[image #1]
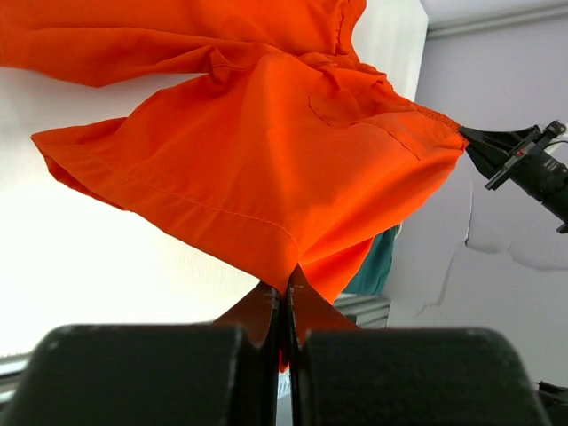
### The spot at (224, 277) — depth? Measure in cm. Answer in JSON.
{"answer_cm": 45.4}

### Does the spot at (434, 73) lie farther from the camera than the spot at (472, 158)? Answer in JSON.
{"answer": true}

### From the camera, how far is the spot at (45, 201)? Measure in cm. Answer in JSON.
{"answer_cm": 28.5}

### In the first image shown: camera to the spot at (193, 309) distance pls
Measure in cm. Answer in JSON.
{"answer_cm": 42.4}

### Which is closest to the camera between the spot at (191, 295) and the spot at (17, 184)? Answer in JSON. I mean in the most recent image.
{"answer": "spot at (17, 184)"}

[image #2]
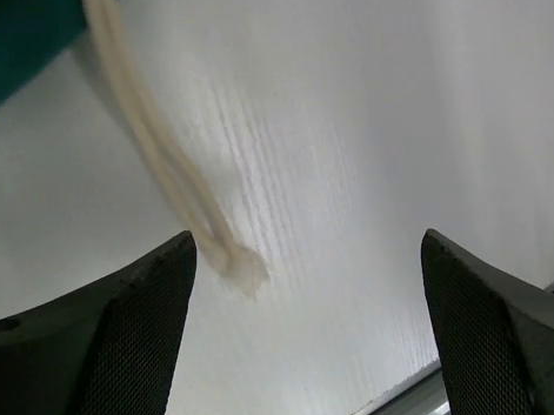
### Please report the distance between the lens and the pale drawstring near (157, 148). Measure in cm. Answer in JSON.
{"answer_cm": 18.9}

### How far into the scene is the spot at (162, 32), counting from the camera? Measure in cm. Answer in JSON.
{"answer_cm": 18.3}

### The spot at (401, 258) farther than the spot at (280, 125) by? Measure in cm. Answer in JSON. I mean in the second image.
{"answer_cm": 4.2}

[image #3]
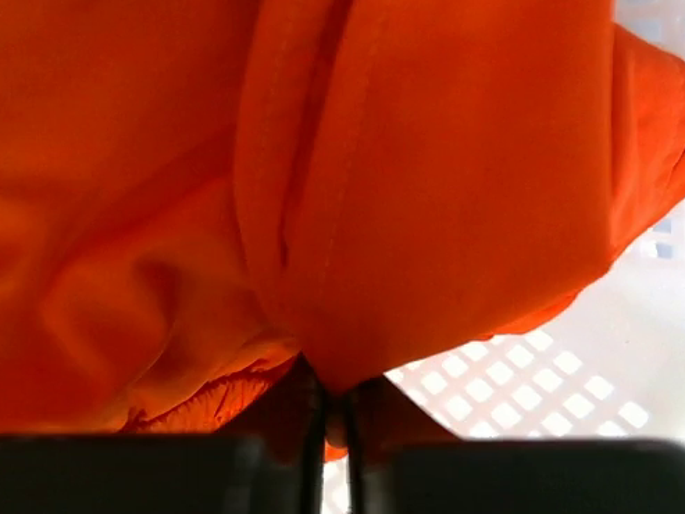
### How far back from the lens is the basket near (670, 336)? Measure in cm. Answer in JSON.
{"answer_cm": 18.6}

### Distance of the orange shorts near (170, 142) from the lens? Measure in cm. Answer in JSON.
{"answer_cm": 11.3}

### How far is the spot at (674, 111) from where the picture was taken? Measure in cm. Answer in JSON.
{"answer_cm": 14.0}

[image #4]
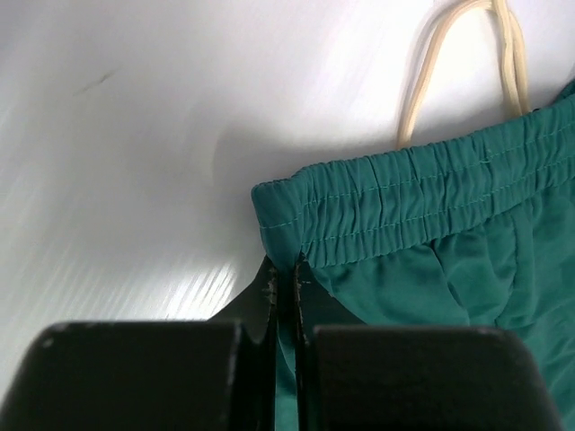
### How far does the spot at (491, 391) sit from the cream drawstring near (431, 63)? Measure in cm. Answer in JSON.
{"answer_cm": 17.9}

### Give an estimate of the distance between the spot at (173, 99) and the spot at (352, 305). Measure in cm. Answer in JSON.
{"answer_cm": 11.7}

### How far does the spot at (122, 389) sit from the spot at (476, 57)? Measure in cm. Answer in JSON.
{"answer_cm": 21.2}

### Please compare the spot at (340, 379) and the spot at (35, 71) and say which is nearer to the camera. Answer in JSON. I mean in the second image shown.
{"answer": "spot at (35, 71)"}

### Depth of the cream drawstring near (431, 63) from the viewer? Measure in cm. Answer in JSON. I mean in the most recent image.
{"answer_cm": 17.4}

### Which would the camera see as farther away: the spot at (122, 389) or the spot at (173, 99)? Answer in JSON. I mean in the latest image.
{"answer": "spot at (173, 99)"}

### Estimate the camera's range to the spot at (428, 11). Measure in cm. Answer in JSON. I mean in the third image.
{"answer_cm": 10.8}

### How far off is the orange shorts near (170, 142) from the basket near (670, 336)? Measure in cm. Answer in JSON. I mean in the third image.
{"answer_cm": 17.4}

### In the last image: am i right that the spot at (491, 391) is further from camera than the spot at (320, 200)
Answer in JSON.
{"answer": false}

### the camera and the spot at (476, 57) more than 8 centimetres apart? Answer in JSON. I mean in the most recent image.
{"answer": true}

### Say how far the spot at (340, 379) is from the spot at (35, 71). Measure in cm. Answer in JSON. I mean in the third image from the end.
{"answer_cm": 20.2}

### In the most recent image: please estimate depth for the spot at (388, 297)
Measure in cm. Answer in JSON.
{"answer_cm": 16.8}

